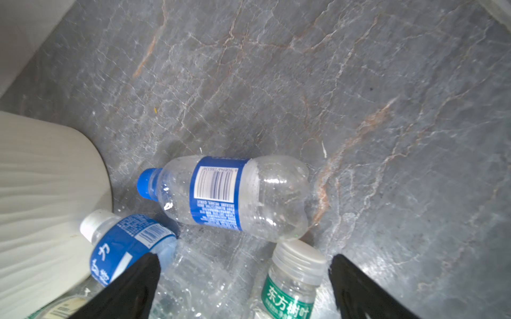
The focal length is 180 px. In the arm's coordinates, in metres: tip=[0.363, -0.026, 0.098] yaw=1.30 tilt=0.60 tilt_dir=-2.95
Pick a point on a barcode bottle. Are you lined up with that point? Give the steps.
Barcode bottle: pixel (235, 196)
Going straight down, the gripper lands at: (257, 236)
Error right in the picture ≈ -0.014 m
Error up in the picture ≈ 0.028 m
Picture right, in the arm's axes = (cos(yaw), sin(yaw)) = (cos(1.30), sin(1.30)) = (0.267, 0.964)
Picture up, in the arm's axes = (-sin(yaw), cos(yaw)) = (-0.964, 0.267)
Move = error right * picture right + error up * picture up = -0.014 * (0.267, 0.964) + 0.028 * (-0.964, 0.267) = (-0.031, -0.006) m
Goal = tip + move = (0.363, -0.026) + (-0.031, -0.006) = (0.332, -0.032) m
Distance to move = sqrt((-0.031)^2 + (-0.006)^2) = 0.032 m
Lined up (within 0.02 m)? 0.032 >= 0.02, so no
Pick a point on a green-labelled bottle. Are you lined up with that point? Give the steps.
Green-labelled bottle: pixel (293, 284)
Going straight down, the gripper lands at: (257, 236)
Error right in the picture ≈ 0.024 m
Error up in the picture ≈ -0.034 m
Picture right, in the arm's axes = (cos(yaw), sin(yaw)) = (cos(1.30), sin(1.30)) = (0.267, 0.964)
Picture up, in the arm's axes = (-sin(yaw), cos(yaw)) = (-0.964, 0.267)
Move = error right * picture right + error up * picture up = 0.024 * (0.267, 0.964) + (-0.034) * (-0.964, 0.267) = (0.039, 0.014) m
Goal = tip + move = (0.363, -0.026) + (0.039, 0.014) = (0.402, -0.012) m
Distance to move = sqrt(0.039^2 + 0.014^2) = 0.041 m
Lined up (within 0.02 m)? 0.041 >= 0.02, so no
